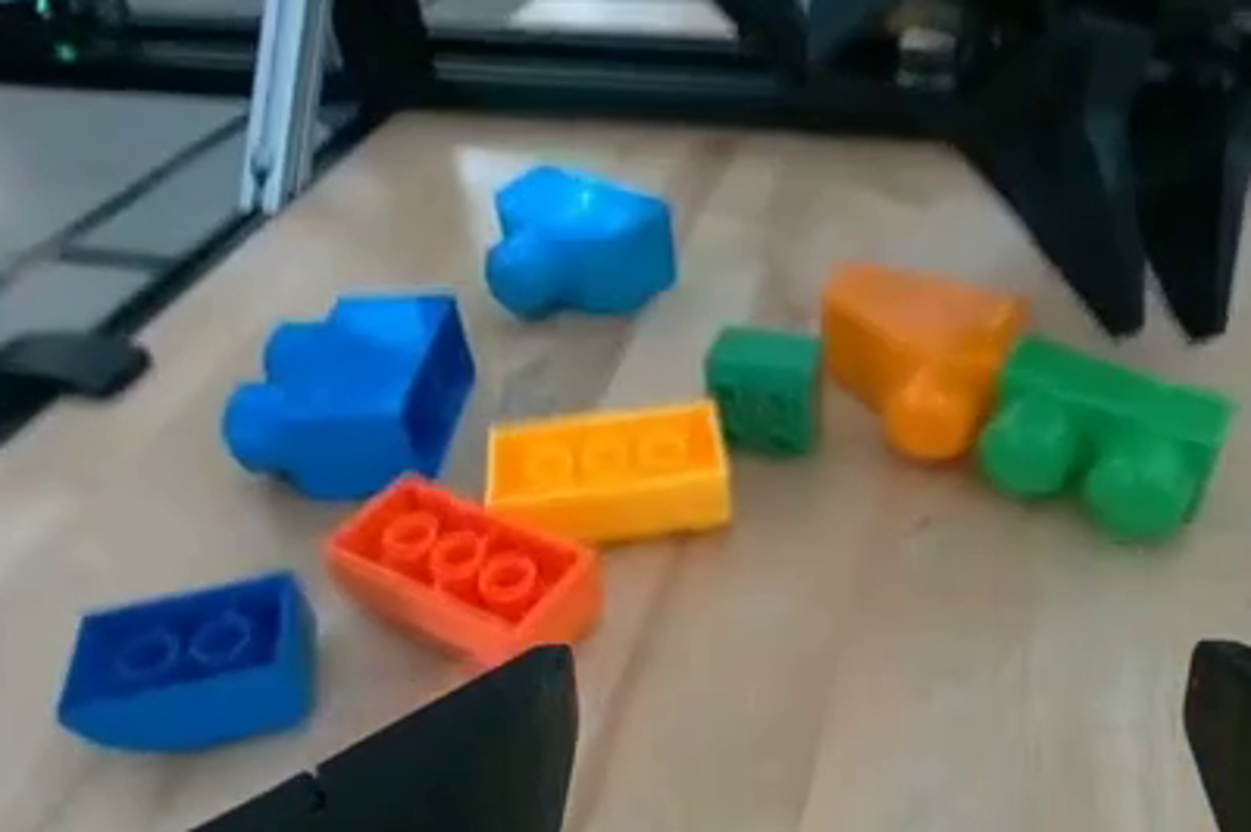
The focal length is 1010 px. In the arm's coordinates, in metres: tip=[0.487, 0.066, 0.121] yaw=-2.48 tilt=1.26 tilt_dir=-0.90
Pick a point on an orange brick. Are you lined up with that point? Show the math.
Orange brick: pixel (924, 329)
Going straight down, the gripper lands: below the image
Error right in the image: about 0.031 m
Error up in the image: about 0.194 m
Image right, in the arm's axes = (cos(yaw), sin(yaw)) = (cos(-2.48), sin(-2.48)) = (-0.789, -0.614)
Image up, in the arm's axes = (-sin(yaw), cos(yaw)) = (0.614, -0.789)
Move = error right * image right + error up * image up = 0.031 * (-0.789, -0.614) + 0.194 * (0.614, -0.789) = (0.095, -0.172) m
Target = tip + move = (0.487, 0.066) + (0.095, -0.172) = (0.582, -0.106) m
Length of the move = sqrt(0.095^2 + (-0.172)^2) = 0.196 m
Lined up (within 0.02 m)? 0.196 >= 0.02, so no
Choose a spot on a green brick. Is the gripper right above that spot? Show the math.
Green brick: pixel (764, 364)
Going straight down, the gripper lands: below the image
Error right in the image: about -0.017 m
Error up in the image: about 0.180 m
Image right, in the arm's axes = (cos(yaw), sin(yaw)) = (cos(-2.48), sin(-2.48)) = (-0.789, -0.614)
Image up, in the arm's axes = (-sin(yaw), cos(yaw)) = (0.614, -0.789)
Move = error right * image right + error up * image up = -0.017 * (-0.789, -0.614) + 0.180 * (0.614, -0.789) = (0.124, -0.132) m
Target = tip + move = (0.487, 0.066) + (0.124, -0.132) = (0.611, -0.066) m
Length of the move = sqrt(0.124^2 + (-0.132)^2) = 0.181 m
Lined up (within 0.02 m)? 0.181 >= 0.02, so no
